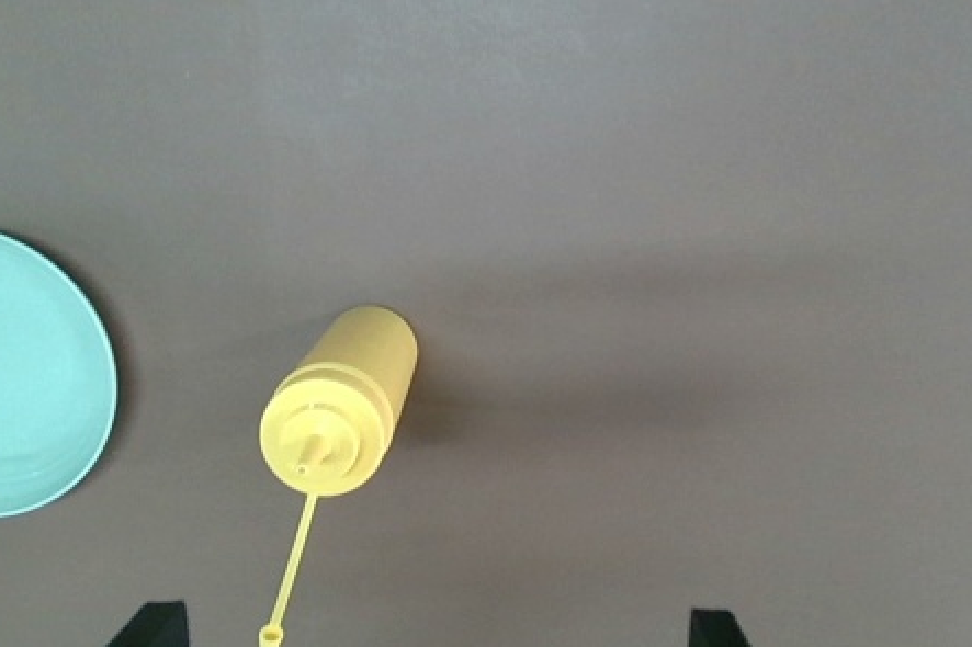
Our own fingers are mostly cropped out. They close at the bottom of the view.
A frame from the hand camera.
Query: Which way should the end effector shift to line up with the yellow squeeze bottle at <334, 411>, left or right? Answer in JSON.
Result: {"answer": "left"}
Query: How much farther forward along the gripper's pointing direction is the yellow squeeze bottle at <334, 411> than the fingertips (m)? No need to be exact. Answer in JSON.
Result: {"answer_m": 0.24}
